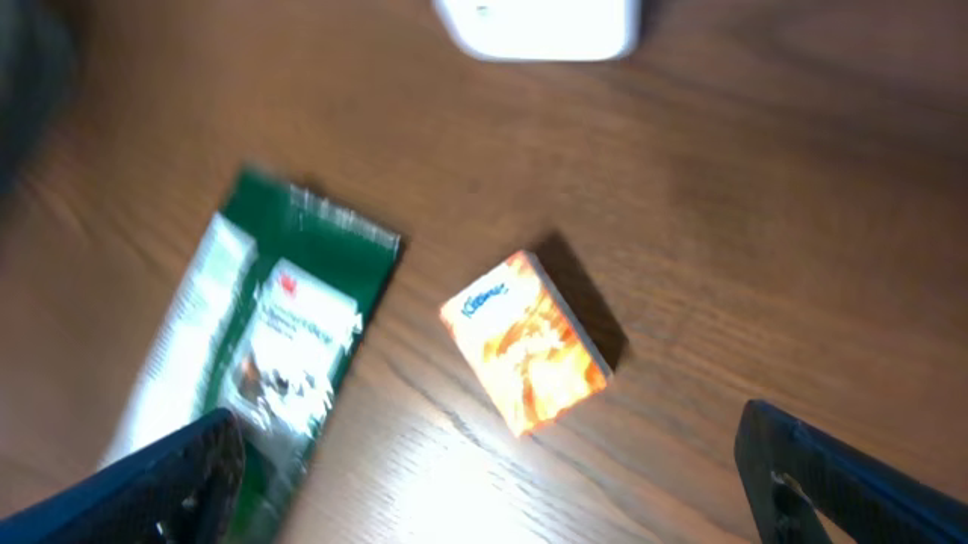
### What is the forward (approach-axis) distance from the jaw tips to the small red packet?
Approx. 0.119 m.

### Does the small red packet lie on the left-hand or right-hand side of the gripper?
Right.

